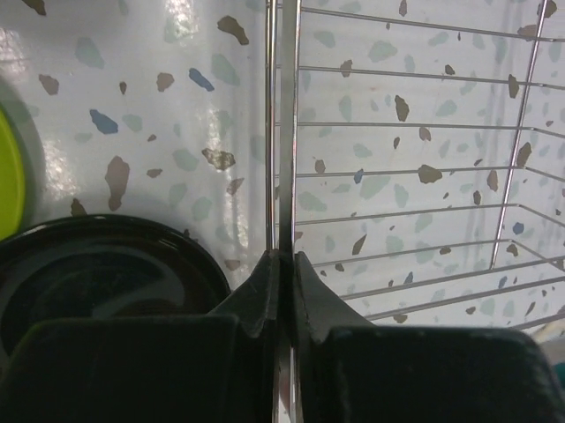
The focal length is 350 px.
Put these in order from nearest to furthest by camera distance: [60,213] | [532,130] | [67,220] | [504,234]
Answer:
[67,220], [60,213], [532,130], [504,234]

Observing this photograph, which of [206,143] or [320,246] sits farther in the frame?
[320,246]

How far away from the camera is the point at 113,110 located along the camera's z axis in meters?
0.187

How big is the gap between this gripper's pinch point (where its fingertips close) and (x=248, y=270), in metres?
0.099

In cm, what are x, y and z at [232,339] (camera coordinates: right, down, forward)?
(-0.6, 1.3, 3.7)

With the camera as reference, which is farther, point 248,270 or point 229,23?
point 248,270

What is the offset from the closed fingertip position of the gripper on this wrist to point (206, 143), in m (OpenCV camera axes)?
(-0.049, -0.062, 0.060)

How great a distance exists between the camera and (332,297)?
93mm

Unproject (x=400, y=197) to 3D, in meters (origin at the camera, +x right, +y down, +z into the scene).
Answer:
(0.086, -0.015, 0.270)

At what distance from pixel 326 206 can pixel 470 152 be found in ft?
0.439

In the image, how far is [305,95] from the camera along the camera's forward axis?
222 millimetres

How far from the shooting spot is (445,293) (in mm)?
318

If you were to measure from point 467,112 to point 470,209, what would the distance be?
0.083 metres

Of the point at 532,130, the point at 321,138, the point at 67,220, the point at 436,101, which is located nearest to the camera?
the point at 67,220

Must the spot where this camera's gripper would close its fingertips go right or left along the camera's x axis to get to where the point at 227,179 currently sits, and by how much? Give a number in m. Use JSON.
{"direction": "left", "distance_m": 0.038}

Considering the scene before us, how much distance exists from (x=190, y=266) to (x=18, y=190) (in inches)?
3.74

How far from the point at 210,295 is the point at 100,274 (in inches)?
2.60

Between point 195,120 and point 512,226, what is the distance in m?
0.299

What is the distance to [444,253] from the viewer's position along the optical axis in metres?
0.303

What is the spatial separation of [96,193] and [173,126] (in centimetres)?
5.8

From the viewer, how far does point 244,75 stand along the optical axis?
20.5 cm

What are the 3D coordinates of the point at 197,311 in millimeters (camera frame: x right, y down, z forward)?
(-60, 62, 227)

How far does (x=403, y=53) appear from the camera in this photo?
0.236 m

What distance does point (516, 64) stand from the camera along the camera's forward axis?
0.272 m

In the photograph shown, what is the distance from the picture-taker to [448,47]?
0.247m

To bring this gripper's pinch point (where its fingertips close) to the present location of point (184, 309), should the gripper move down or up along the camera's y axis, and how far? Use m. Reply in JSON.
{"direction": "down", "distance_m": 0.042}
